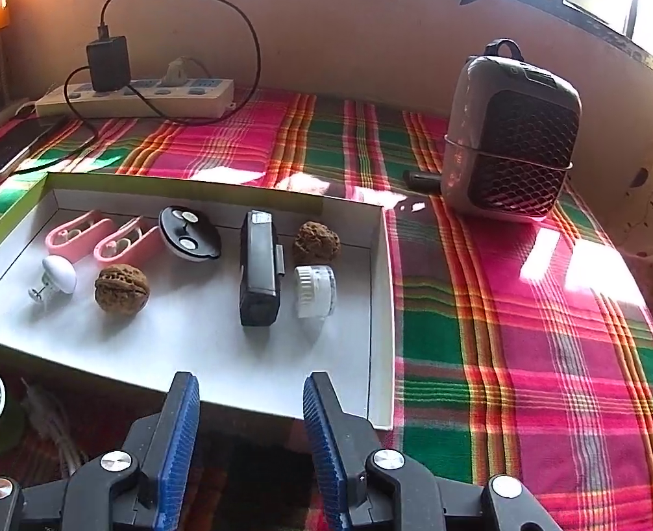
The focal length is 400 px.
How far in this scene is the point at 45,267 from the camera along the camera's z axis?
182 mm

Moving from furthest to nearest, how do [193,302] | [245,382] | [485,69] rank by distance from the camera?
[485,69], [193,302], [245,382]

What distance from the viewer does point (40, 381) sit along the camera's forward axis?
0.142 meters

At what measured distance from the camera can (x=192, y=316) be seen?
204 mm

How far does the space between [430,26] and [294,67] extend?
0.189 metres

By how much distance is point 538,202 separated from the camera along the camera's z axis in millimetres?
303

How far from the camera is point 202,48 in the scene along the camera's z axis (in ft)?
1.508

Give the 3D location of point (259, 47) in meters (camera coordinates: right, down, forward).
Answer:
(-0.075, -0.286, 0.463)

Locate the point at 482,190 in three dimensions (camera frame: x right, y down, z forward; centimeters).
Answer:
(12.4, -5.8, 29.4)

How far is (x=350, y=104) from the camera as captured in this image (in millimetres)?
486

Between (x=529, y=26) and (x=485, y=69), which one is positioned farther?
(x=529, y=26)

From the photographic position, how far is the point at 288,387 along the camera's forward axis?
183 mm

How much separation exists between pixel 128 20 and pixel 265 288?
48.1 cm

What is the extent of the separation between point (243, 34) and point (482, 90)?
339 mm

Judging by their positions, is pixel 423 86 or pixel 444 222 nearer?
pixel 444 222

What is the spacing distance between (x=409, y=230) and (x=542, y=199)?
5.03 inches

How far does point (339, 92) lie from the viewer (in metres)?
0.501
